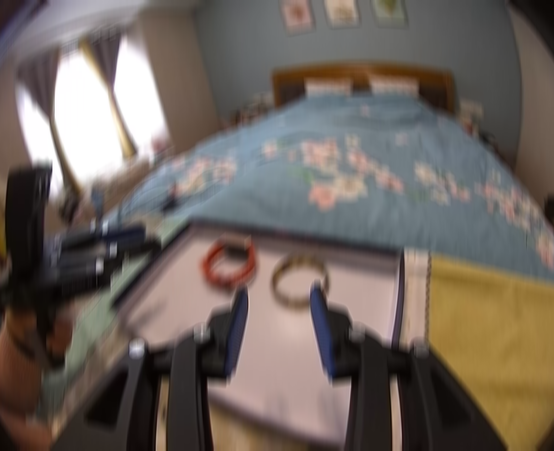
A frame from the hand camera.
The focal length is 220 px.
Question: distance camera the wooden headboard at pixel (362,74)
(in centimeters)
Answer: 153.8 cm

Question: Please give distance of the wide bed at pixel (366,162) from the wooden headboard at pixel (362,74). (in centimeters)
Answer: 156.1 cm

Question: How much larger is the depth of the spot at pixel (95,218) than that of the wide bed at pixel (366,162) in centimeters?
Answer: 88.4 cm

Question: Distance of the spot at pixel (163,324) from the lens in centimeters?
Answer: 21.0 cm

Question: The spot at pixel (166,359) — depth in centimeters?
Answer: 6.4 cm

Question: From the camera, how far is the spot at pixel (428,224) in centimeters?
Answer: 36.1 cm

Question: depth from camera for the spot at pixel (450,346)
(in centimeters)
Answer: 12.9 cm

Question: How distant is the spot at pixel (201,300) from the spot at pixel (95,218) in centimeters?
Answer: 204.9 cm

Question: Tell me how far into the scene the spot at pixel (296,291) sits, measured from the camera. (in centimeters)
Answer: 22.0 cm

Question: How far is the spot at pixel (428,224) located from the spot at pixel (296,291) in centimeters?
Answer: 32.1 cm

